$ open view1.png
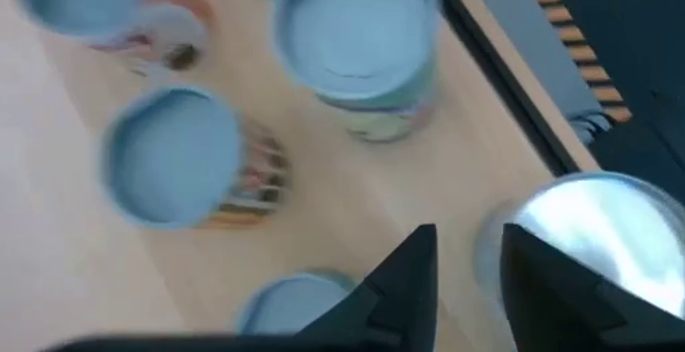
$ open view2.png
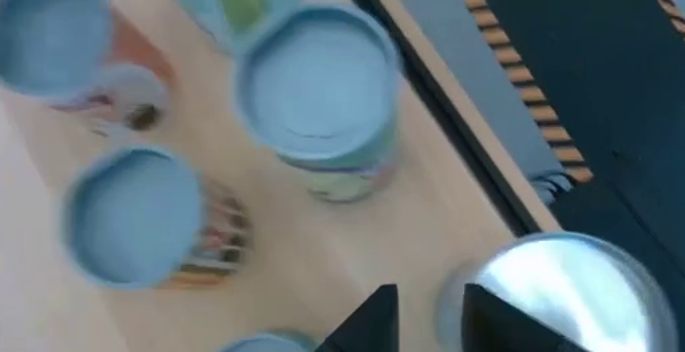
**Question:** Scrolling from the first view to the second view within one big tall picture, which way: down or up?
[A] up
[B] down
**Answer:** [A] up

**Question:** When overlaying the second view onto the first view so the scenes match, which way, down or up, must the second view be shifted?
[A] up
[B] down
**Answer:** [A] up

